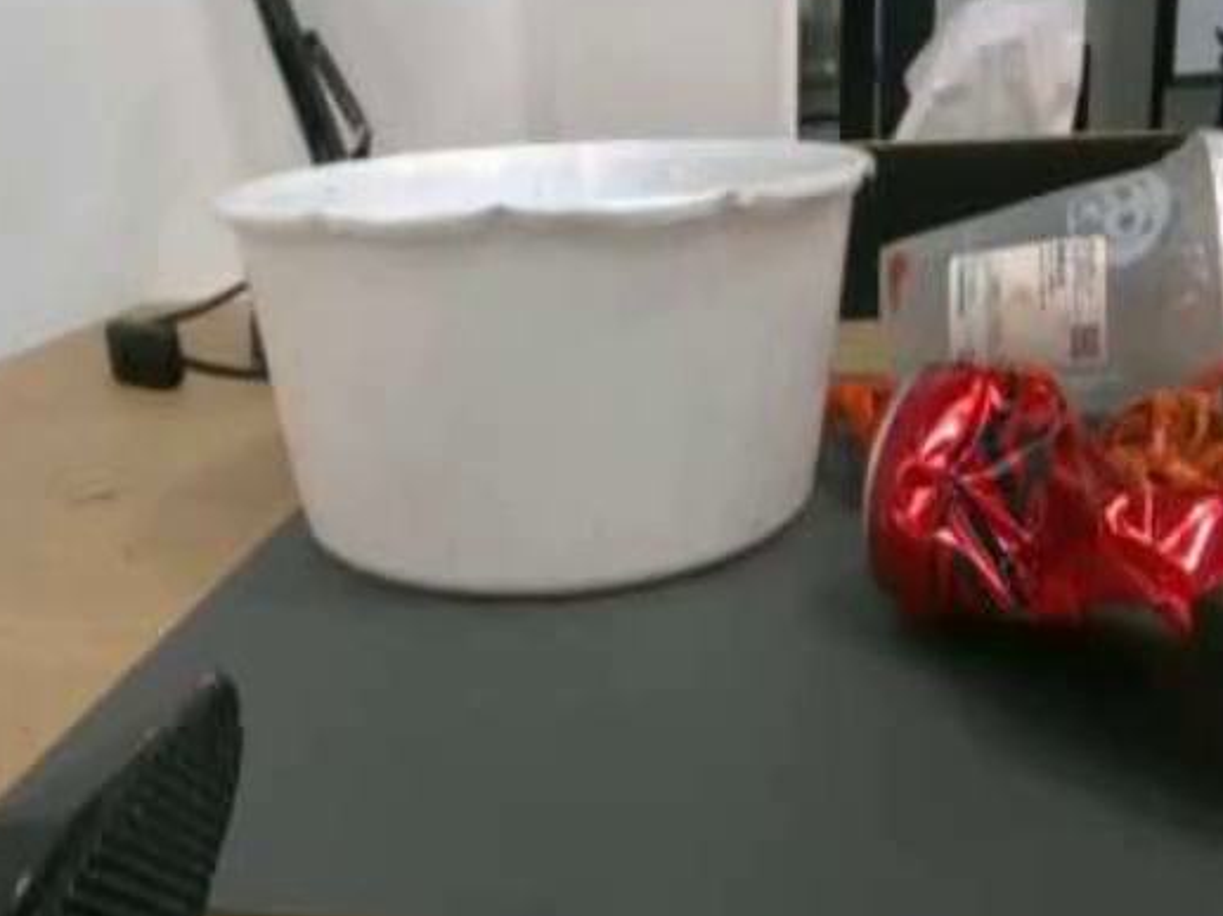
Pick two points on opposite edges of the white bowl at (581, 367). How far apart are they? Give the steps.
Actual size ≈ 17.6 cm
Edge pixels: (274, 378), (829, 359)
Size in pixels = √((829 - 274)² + (378 - 359)²) = 555 px
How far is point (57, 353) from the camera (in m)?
0.73
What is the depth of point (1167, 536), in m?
0.23
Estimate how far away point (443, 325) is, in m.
0.32
